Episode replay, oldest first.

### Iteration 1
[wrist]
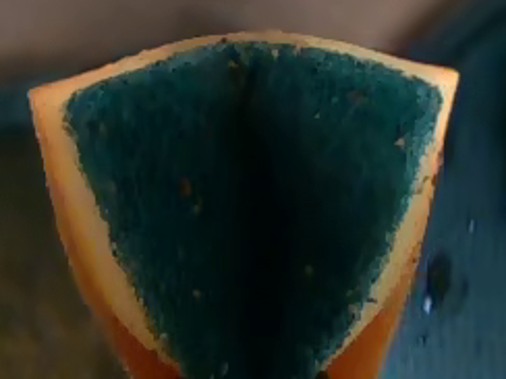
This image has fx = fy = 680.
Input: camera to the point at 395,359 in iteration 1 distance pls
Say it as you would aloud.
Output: twenty-five centimetres

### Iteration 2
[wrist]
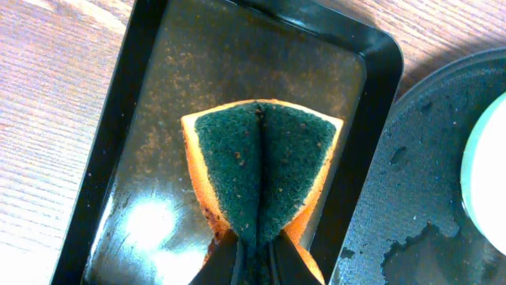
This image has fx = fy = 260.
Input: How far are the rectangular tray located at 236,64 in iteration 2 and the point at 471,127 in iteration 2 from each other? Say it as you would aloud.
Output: twenty-three centimetres
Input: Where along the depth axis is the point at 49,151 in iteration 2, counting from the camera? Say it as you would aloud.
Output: nineteen centimetres
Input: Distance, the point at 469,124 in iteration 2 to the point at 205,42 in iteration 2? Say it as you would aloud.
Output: twenty-six centimetres
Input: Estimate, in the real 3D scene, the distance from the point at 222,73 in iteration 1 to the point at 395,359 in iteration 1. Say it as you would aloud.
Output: eighteen centimetres
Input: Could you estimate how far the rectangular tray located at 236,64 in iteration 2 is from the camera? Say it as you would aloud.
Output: twenty centimetres
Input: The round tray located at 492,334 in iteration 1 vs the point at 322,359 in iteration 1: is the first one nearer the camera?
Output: no
